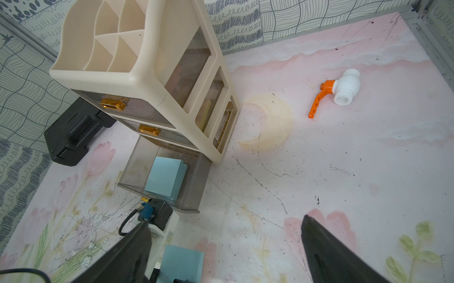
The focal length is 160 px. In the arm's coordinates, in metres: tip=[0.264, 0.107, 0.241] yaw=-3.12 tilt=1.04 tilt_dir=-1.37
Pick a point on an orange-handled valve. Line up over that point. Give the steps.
Orange-handled valve: at (327, 85)
Going straight down, the gripper lands at: (263, 238)
Offset right in the image ≈ 0.169 m
Offset up in the image ≈ 0.262 m
Image right, in the arm's axes = (cos(yaw), sin(yaw)) = (cos(-3.12), sin(-3.12)) = (-1.000, -0.022)
Image up, in the arm's axes = (-sin(yaw), cos(yaw)) = (0.022, -1.000)
Move = offset right × image right + offset up × image up = 0.169 × (-1.000, -0.022) + 0.262 × (0.022, -1.000) = (-0.163, -0.266) m
New position = tip + move = (0.264, 0.107) + (-0.163, -0.266) = (0.101, -0.159) m
Length of the move = √((-0.163)² + (-0.266)²) = 0.312 m
Lined up before the move (within 0.02 m)? 0.312 ≥ 0.02, so no
